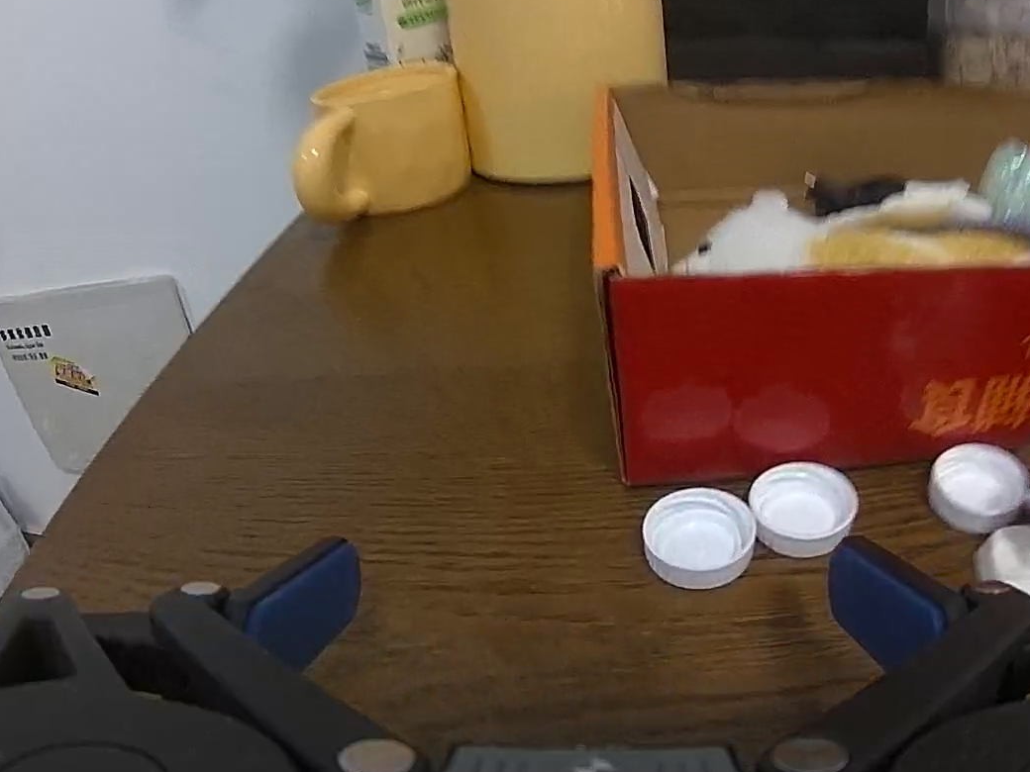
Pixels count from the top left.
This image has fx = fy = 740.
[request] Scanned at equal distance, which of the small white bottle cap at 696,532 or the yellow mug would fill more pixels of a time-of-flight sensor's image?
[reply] The yellow mug
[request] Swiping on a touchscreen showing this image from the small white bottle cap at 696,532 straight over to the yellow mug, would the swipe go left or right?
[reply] Left
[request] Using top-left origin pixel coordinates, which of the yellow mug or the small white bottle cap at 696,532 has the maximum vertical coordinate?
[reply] The small white bottle cap
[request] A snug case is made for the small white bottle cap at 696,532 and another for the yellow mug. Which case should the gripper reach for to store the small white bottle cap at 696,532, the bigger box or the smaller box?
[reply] The smaller box
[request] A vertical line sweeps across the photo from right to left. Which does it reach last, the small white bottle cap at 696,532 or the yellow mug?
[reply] The yellow mug
